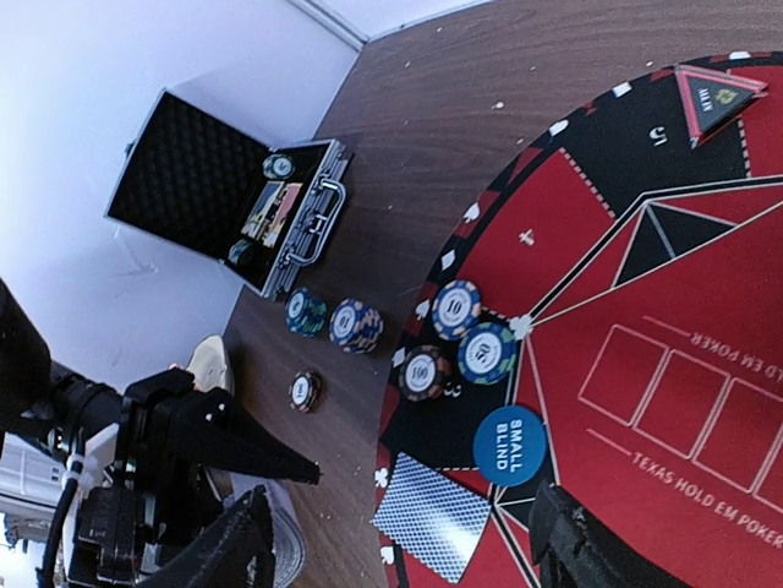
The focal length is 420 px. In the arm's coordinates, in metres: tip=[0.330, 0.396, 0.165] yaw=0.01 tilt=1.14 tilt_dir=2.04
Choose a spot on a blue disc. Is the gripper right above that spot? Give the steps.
Blue disc: pixel (510, 445)
Where the gripper would land: (599, 496)
Offset right in the image ≈ -0.048 m
Offset up in the image ≈ 0.037 m
Image right, in the arm's axes = (cos(yaw), sin(yaw)) = (cos(0.01), sin(0.01)) = (1.000, 0.010)
Image up, in the arm's axes = (-sin(yaw), cos(yaw)) = (-0.010, 1.000)
Move = offset right × image right + offset up × image up = -0.048 × (1.000, 0.010) + 0.037 × (-0.010, 1.000) = (-0.048, 0.037) m
Target = tip + move = (0.330, 0.396) + (-0.048, 0.037) = (0.282, 0.433) m
Length of the move = √((-0.048)² + 0.037²) = 0.061 m
Lined up (within 0.02 m)? 0.061 ≥ 0.02, so no
